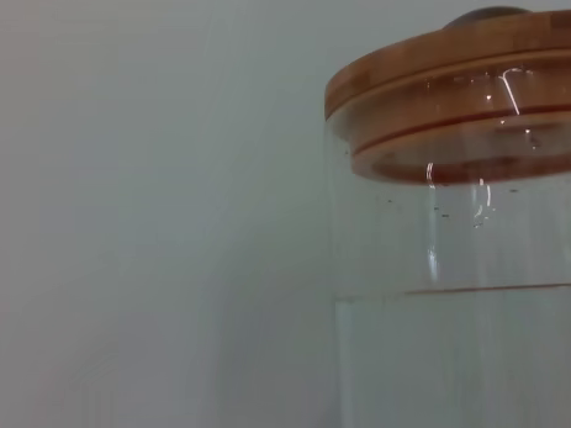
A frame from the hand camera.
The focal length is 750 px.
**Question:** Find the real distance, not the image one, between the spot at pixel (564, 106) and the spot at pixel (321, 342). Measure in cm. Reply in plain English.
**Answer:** The 3D distance between the spot at pixel (564, 106) and the spot at pixel (321, 342) comes to 18.9 cm.

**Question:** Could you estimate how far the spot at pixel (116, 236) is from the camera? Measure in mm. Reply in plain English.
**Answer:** The spot at pixel (116, 236) has a depth from the camera of 382 mm.

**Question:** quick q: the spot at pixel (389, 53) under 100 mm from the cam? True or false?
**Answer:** false

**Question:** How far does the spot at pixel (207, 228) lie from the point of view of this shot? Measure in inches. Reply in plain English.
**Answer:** From the lens, the spot at pixel (207, 228) is about 15.4 in away.

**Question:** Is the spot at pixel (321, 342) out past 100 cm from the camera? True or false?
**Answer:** false

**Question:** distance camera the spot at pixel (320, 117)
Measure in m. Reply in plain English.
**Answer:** The camera is separated from the spot at pixel (320, 117) by 0.409 m.

